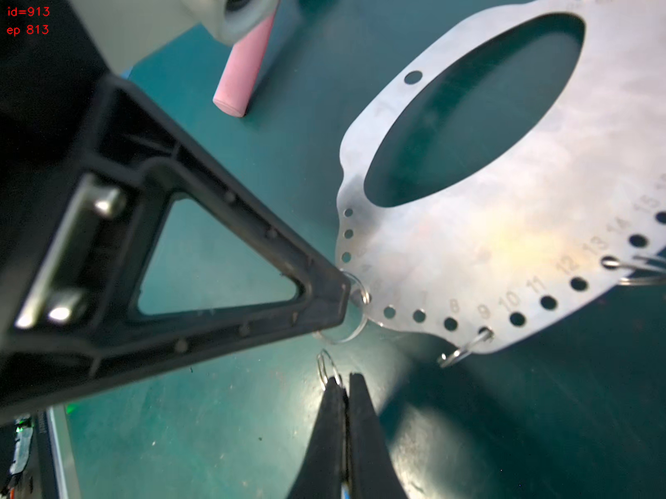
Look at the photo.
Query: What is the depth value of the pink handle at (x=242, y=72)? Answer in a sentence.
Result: As far as I can tell, the pink handle at (x=242, y=72) is 0.217 m from the camera.
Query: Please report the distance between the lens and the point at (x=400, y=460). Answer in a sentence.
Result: Measured from the camera, the point at (x=400, y=460) is 0.121 m away.
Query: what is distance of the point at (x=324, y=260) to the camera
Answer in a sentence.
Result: The distance between the camera and the point at (x=324, y=260) comes out to 0.086 m.
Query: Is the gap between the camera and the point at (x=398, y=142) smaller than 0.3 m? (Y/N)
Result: Y
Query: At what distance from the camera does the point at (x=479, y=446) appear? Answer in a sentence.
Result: The point at (x=479, y=446) sits 0.107 m from the camera.
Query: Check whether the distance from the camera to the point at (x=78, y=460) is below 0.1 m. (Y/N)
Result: N
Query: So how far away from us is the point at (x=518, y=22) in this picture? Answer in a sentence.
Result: The z-distance from the camera to the point at (x=518, y=22) is 0.125 m.
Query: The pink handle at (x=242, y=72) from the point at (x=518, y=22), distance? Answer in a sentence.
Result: The Euclidean distance from the pink handle at (x=242, y=72) to the point at (x=518, y=22) measures 0.188 m.
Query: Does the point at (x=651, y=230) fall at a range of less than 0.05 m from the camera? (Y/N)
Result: N
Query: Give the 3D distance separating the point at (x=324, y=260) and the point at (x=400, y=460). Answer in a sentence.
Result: The direct distance between the point at (x=324, y=260) and the point at (x=400, y=460) works out to 0.091 m.
